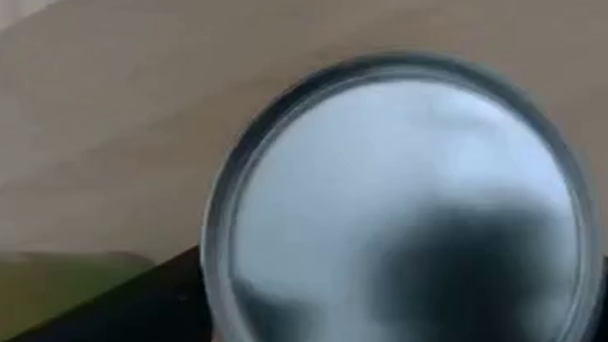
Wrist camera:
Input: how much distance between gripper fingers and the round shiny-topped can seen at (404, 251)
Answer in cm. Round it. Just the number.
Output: 2
